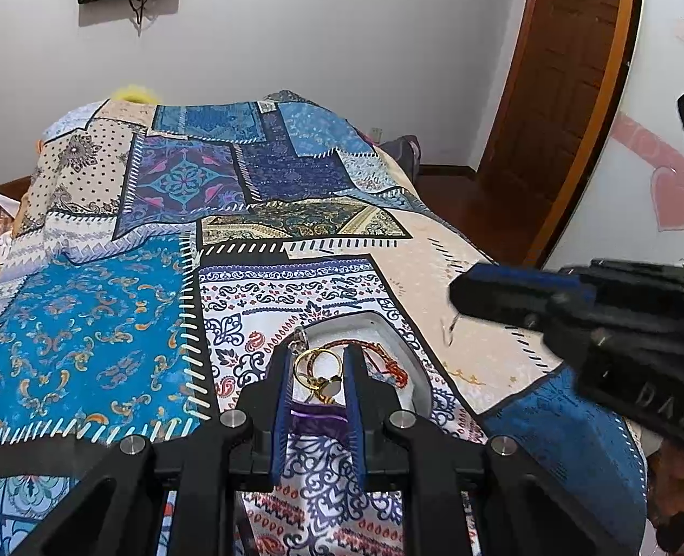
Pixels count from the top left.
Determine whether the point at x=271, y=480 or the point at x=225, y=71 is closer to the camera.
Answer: The point at x=271, y=480 is the nearer one.
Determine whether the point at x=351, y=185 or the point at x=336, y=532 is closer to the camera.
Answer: The point at x=336, y=532 is the nearer one.
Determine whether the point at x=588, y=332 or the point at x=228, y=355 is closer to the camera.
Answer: The point at x=588, y=332 is the nearer one.
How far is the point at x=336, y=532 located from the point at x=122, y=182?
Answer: Around 55.6 centimetres.
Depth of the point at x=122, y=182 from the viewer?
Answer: Roughly 44.7 centimetres from the viewpoint.
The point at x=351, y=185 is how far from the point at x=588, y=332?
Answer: My estimate is 57.8 centimetres.
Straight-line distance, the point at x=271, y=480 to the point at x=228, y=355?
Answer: roughly 17.4 centimetres
